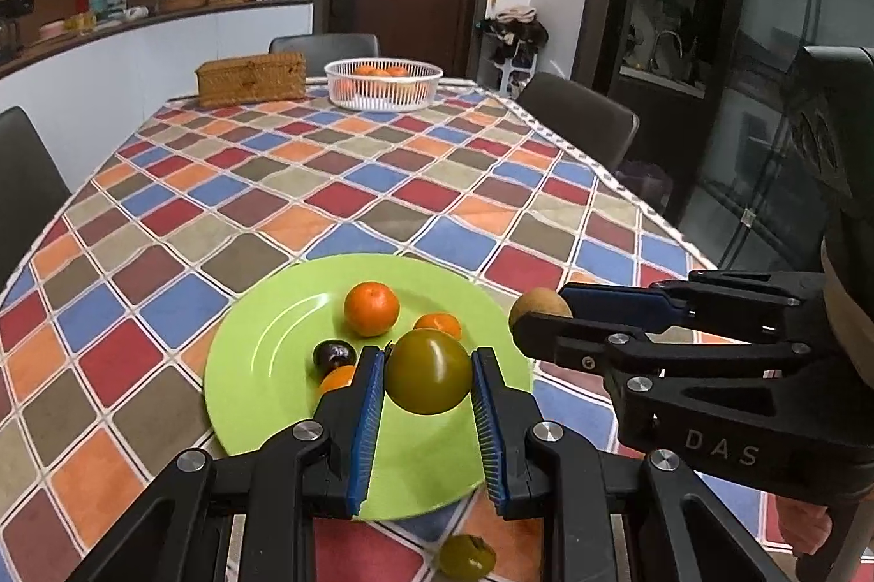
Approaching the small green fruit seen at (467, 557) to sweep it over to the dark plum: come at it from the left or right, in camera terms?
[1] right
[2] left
1
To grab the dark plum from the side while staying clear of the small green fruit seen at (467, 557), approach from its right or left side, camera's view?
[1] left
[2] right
1
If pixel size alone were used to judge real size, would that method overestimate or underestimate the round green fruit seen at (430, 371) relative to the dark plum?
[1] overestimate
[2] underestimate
1
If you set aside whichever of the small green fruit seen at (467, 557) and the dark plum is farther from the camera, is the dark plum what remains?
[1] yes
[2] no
2
